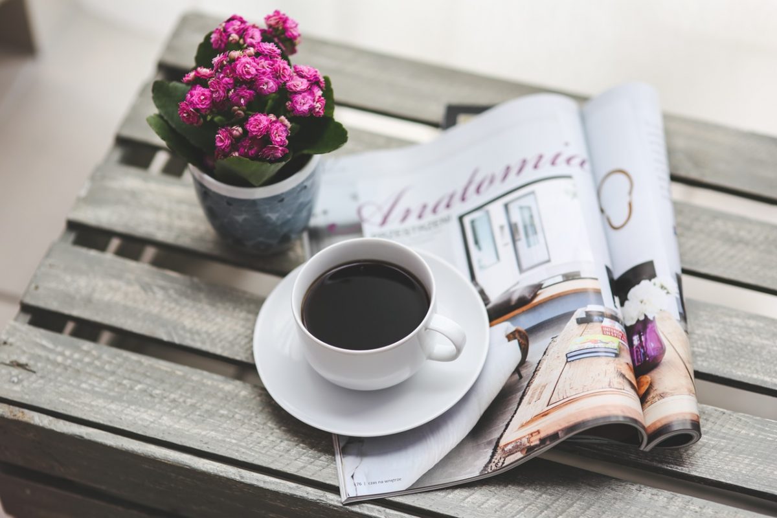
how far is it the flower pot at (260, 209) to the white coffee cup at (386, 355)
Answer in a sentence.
Measured in 3D, the distance from the flower pot at (260, 209) to the white coffee cup at (386, 355) is 15.2 cm.

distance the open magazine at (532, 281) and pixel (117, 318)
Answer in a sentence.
The distance from the open magazine at (532, 281) to pixel (117, 318) is 30.1 cm.

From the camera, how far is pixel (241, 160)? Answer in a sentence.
The z-distance from the camera to pixel (241, 160) is 72.9 cm.

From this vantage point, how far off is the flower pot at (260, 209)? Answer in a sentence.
The flower pot at (260, 209) lies at roughly 77.7 cm from the camera.

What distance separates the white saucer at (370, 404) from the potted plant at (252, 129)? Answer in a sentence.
A string stretched from the white saucer at (370, 404) to the potted plant at (252, 129) would measure 19.8 cm.

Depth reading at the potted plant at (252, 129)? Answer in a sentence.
Along the camera's viewing axis, the potted plant at (252, 129) is 71.9 cm out.

